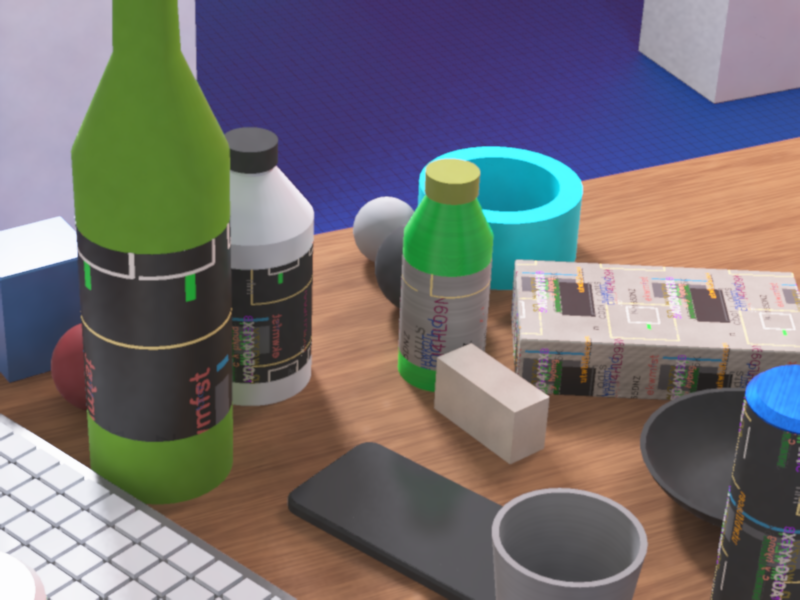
[request] Which one is farther, camera-wise: the box at (x=649, y=328) or the surface at (x=218, y=244)?
A. the surface at (x=218, y=244)
B. the box at (x=649, y=328)
[reply] B
[request] Depth to the block at (x=491, y=403), please.
A. 3960 mm
B. 1950 mm
C. 8042 mm
D. 960 mm
[reply] D
[request] depth from camera for the bottle at (x=444, y=272)
A. 271 mm
B. 515 mm
C. 978 mm
[reply] C
[request] The bottle at (x=444, y=272) from the block at (x=491, y=403), distance?
A. 77 mm
B. 52 mm
[reply] A
[request] Which sits in front relative to the camera, the surface at (x=689, y=126) or the phone at (x=405, y=519)?
A. the phone at (x=405, y=519)
B. the surface at (x=689, y=126)
[reply] A
[request] If I'm looking through this camera, how far away is the surface at (x=304, y=188)?
A. 2512 mm
B. 1245 mm
[reply] A
[request] If you measured from the camera, how much farther would the surface at (x=307, y=49) be than the surface at (x=561, y=179)?
A. 1779 mm
B. 642 mm
C. 1069 mm
D. 386 mm
[reply] A
[request] Estimate how far from the lens the surface at (x=368, y=215) is.
A. 1119 mm
B. 335 mm
C. 613 mm
D. 183 mm
[reply] A
